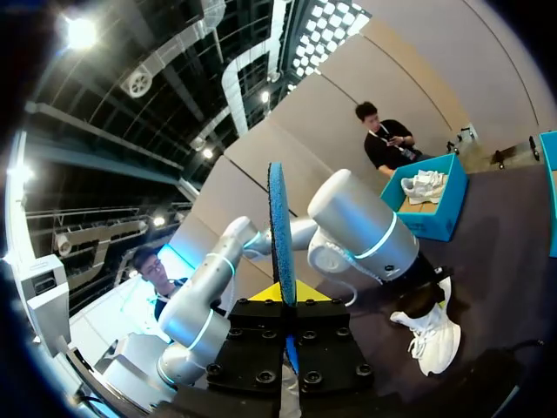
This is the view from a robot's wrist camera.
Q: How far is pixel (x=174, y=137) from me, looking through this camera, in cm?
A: Somewhere near 447.2 cm.
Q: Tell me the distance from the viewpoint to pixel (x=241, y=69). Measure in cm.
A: It's 372.4 cm away.
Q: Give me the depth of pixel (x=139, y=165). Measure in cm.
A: Roughly 371.7 cm.
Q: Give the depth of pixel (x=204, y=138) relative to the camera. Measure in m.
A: Approximately 5.032 m.
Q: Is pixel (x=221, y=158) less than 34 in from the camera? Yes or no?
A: No
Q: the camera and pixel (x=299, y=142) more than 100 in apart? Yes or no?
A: No
